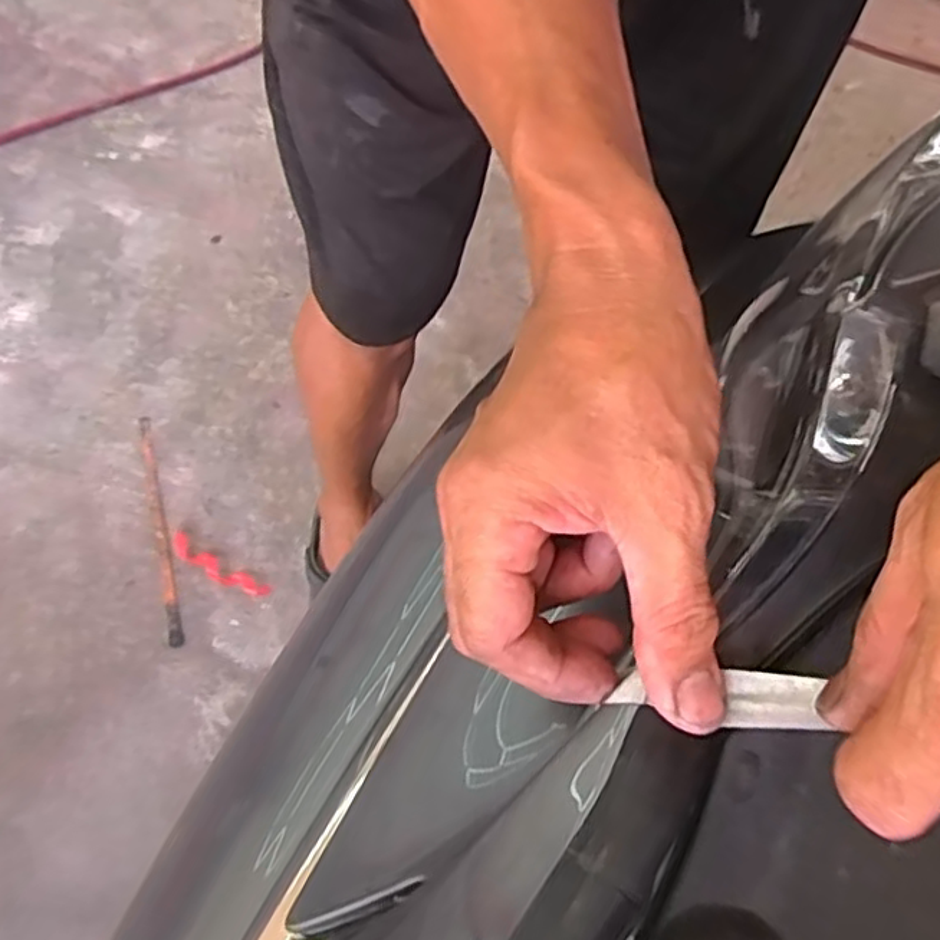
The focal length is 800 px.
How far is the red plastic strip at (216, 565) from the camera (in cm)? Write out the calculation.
Opposite edges: (172, 537), (264, 596)
Real span ≈ 13.2 cm
Span in the image = sqrt((264 - 172)^2 + (596 - 537)^2) = 109 px
Depth = focal length * real span / span in the image = 800 * 13.2 / 109 = 96.9 cm
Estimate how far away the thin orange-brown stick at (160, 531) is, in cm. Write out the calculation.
Opposite edges: (145, 417), (177, 649)
Real span ≈ 28.4 cm
Span in the image = sqrt((177 - 145)^2 + (649 - 417)^2) = 234 px
Depth = focal length * real span / span in the image = 800 * 28.4 / 234 = 97.1 cm
